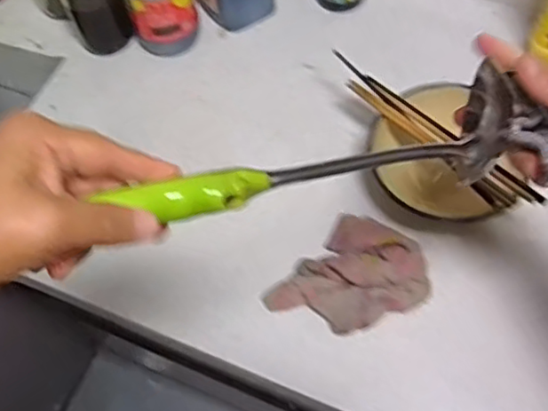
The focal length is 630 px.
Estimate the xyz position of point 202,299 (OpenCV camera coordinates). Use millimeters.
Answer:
(-80, 106, 701)

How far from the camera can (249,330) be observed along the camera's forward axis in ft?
2.234

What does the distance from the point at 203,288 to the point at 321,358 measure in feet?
0.504

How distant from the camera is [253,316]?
2.267ft

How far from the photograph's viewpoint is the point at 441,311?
676 millimetres

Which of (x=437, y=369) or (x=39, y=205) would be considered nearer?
(x=39, y=205)

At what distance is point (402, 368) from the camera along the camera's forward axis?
653 mm

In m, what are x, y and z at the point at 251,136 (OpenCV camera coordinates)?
(-0.029, -0.090, 0.825)

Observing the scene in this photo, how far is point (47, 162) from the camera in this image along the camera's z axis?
286 millimetres

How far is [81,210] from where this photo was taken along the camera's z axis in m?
0.281

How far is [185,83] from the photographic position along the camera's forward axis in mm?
858

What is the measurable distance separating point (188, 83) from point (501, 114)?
1.674 feet

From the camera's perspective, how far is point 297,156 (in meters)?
0.806

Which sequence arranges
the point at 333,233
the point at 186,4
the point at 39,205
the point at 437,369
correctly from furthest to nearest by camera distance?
1. the point at 186,4
2. the point at 333,233
3. the point at 437,369
4. the point at 39,205

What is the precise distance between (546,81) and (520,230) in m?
0.342

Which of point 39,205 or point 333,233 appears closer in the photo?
point 39,205

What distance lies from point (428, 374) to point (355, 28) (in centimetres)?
49.0

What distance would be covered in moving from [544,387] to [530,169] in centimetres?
30.2

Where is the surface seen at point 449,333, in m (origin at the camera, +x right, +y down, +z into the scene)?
(0.189, 0.138, 0.667)

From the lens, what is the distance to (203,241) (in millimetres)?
723

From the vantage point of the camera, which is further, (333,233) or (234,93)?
(234,93)

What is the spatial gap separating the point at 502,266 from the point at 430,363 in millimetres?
141

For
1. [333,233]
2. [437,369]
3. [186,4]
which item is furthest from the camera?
[186,4]
